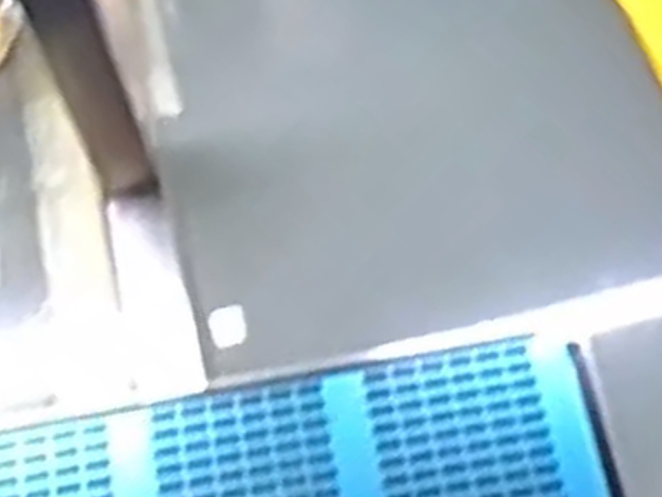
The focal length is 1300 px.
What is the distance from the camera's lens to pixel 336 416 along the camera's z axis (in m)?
0.604

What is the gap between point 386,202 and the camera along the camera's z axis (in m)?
0.929

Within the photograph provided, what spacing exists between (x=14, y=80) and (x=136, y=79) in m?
0.072

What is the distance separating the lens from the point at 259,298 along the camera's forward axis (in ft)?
3.097

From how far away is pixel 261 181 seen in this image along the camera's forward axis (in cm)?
90.7

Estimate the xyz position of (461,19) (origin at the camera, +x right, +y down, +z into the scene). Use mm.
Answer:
(90, -155, 884)

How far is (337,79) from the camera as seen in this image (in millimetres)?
886

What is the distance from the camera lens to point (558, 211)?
952 millimetres

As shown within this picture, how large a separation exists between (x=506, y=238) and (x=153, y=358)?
0.992 ft

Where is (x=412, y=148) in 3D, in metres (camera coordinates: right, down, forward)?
(0.059, -0.070, 0.920)

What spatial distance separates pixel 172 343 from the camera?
76.4 centimetres

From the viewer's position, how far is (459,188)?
936 mm

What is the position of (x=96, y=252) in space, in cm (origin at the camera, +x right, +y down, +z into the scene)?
(-12.5, 0.3, 72.2)

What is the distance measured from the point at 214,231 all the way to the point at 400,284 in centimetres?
14.2

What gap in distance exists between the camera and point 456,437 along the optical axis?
59.4 centimetres
